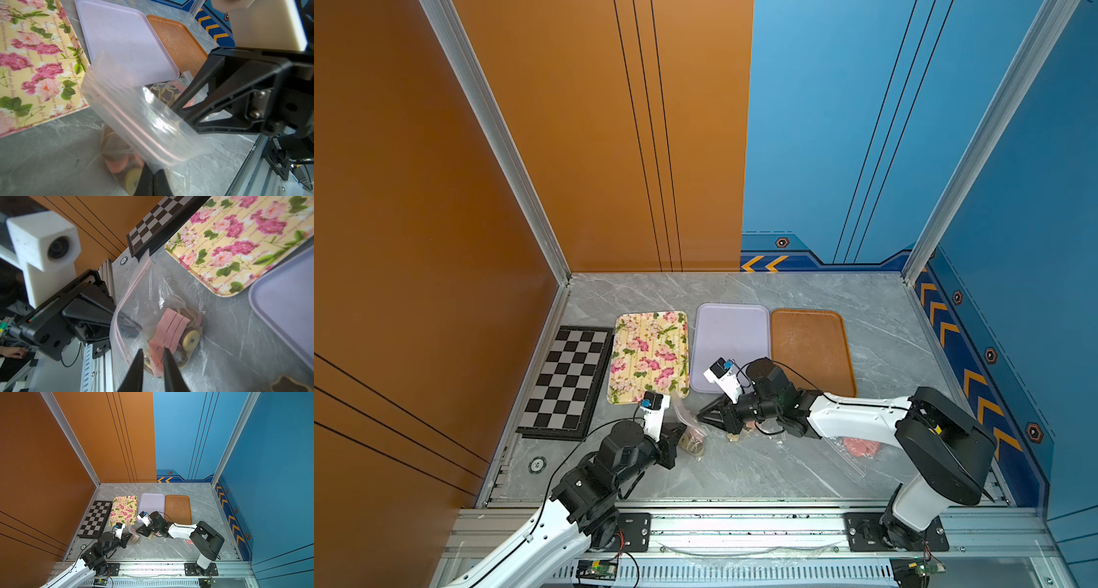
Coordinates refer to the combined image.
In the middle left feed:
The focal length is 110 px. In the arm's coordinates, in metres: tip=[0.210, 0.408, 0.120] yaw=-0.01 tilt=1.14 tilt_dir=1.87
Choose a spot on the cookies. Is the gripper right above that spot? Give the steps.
Cookies: pixel (190, 340)
Spot straight below the gripper: (180, 359)
Offset right in the image: about 0.016 m
Offset up in the image: about 0.019 m
Image right, in the arm's axes = (cos(yaw), sin(yaw)) = (cos(-0.01), sin(-0.01)) = (1.000, -0.010)
Image up, in the arm's axes = (-sin(yaw), cos(yaw)) = (0.010, 1.000)
Move = offset right * image right + offset up * image up = 0.016 * (1.000, -0.010) + 0.019 * (0.010, 1.000) = (0.016, 0.019) m
New position = tip + move = (0.210, 0.408) + (0.016, 0.019) = (0.226, 0.427) m
Distance to move = sqrt(0.016^2 + 0.019^2) = 0.025 m
Lined up (within 0.02 m)? 0.025 >= 0.02, so no
